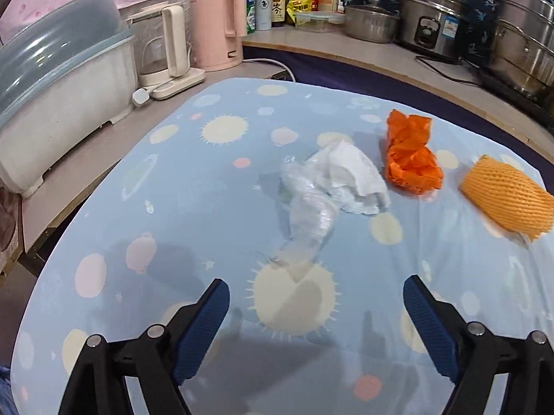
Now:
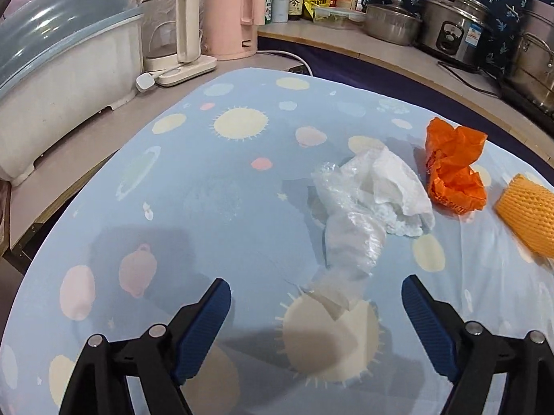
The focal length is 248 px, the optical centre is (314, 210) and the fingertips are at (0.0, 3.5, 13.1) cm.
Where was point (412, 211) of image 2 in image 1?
[366, 192]
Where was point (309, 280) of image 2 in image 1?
[275, 251]
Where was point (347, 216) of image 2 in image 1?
[303, 198]
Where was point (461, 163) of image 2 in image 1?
[412, 147]
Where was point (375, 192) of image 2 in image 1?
[331, 178]
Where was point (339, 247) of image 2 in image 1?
[298, 222]
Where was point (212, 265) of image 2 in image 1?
[200, 245]
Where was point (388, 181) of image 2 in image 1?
[341, 167]
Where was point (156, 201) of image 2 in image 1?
[155, 199]
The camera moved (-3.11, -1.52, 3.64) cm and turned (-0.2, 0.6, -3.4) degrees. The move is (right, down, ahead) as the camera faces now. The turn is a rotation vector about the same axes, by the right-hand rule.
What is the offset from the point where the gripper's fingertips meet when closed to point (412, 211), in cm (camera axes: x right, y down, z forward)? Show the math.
In image 1: (366, 192)
Lens distortion: too large to triangulate
Depth ≈ 18.3 cm
Right of the camera ≈ 7.6 cm
Down from the camera ≈ 0.1 cm
From the fingertips = (right, down, depth) − fingertips = (7.6, 0.1, 18.3) − (0.0, 3.5, 13.1) = (7.6, -3.4, 5.2) cm
Would closing now pinch that exact spot? no
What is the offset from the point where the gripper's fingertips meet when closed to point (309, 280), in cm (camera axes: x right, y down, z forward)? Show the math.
In image 1: (275, 251)
Lens distortion: small
Without the rotation = (275, 251) rotated by (0.2, -0.6, 3.4) degrees = (270, 248)
Shift in x = 270 − 309 = -39 px
Pixels from centre = 270 − 314 = -44 px
Depth = (focal length × move right − pixels from centre × move ahead) / shift = (248 × (-3.11) − (-44) × 3.64) / (-39) = (-771.28 − (-160.16)) / (-39) = -611.12 / (-39) = 15.7 cm
Right of the camera ≈ -0.4 cm
Down from the camera ≈ 4.6 cm
From the fingertips = (right, down, depth) − fingertips = (-0.4, 4.6, 15.7) − (0.0, 3.5, 13.1) = (-0.4, 1.1, 2.6) cm
Would closing now pinch that exact spot? no
